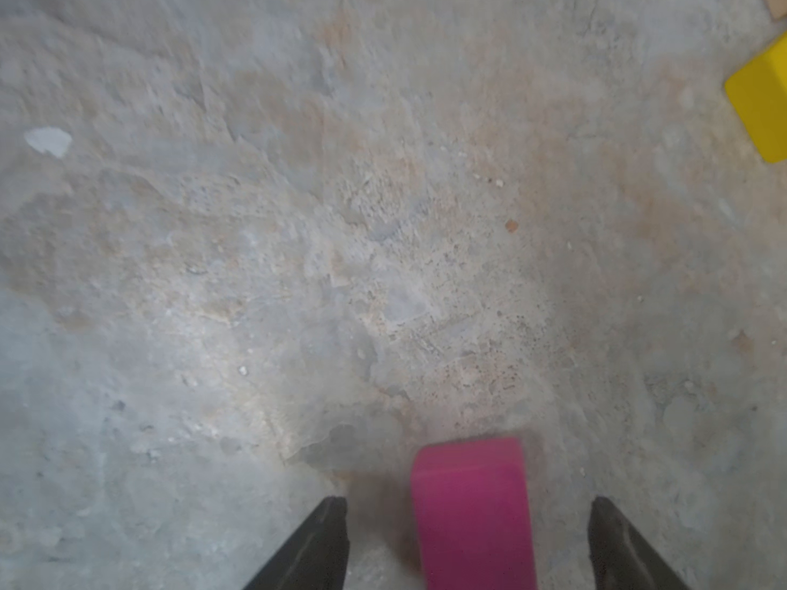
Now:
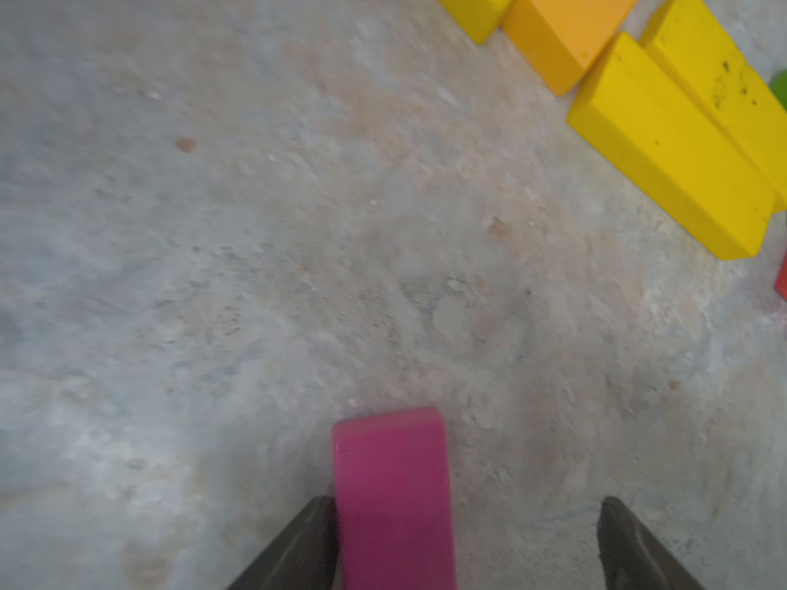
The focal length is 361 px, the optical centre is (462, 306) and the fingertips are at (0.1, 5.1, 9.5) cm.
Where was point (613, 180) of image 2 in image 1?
out of view
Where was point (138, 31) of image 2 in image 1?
[499, 129]
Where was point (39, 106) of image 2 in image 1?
[424, 184]
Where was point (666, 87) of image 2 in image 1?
out of view
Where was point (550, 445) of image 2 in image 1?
[739, 560]
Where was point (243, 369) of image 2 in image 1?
[509, 420]
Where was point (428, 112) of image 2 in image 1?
[704, 222]
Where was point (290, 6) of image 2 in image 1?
[613, 114]
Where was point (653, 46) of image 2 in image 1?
out of view
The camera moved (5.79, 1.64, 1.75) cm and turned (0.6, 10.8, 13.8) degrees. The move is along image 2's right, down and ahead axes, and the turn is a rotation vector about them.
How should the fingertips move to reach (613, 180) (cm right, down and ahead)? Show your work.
Match in image 1: out of view, so can't triangulate
Depth by eye ~ 13.7 cm
Right of the camera ~ 5.7 cm
Down from the camera ~ -4.5 cm
Offset = (right, down, depth) - fingertips = (5.7, -4.5, 13.7) - (0.1, 5.1, 9.5) = (5.6, -9.6, 4.2) cm
Would closing now pinch that exact spot? no
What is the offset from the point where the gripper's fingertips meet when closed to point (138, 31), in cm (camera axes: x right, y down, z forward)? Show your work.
Match in image 1: (499, 129)
Lens distortion: small
Corrected for the turn = (499, 129) rotated by (-0.6, -10.8, -13.8) degrees = (388, 136)
Shift in x = 388 - 138 = 250 px
Pixels from centre = 388 - 462 = -74 px
Depth = (focal length * move right - pixels from centre * move ahead) / shift = (361 * 5.79 - (-74) * 1.75) / 250 = (2090.19 - (-129.5)) / 250 = 2219.69 / 250 = 8.9 cm
Right of the camera ~ -8.0 cm
Down from the camera ~ -6.3 cm
Offset = (right, down, depth) - fingertips = (-8.0, -6.3, 8.9) - (0.1, 5.1, 9.5) = (-8.1, -11.4, -0.6) cm
Would closing now pinch that exact spot? no
